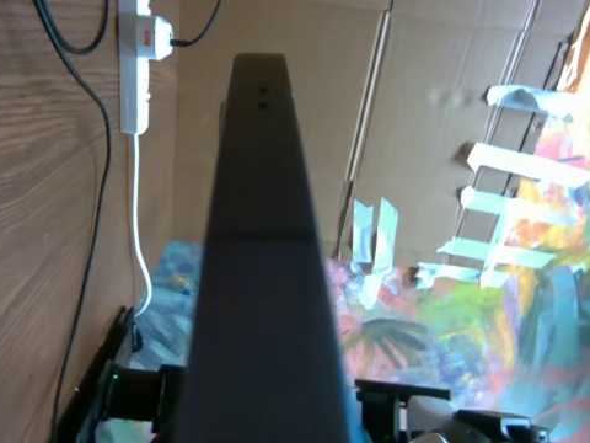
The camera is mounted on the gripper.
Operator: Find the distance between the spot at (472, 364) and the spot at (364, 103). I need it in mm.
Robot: Roughly 895 mm.
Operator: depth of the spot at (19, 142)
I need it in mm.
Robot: Close to 289 mm.
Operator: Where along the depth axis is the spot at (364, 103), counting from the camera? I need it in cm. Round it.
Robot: It's about 95 cm away.
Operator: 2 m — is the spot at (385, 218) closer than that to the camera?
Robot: Yes.
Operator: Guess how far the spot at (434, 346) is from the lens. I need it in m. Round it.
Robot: That's 1.26 m.
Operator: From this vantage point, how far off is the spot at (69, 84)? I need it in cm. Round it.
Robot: 36 cm, roughly.
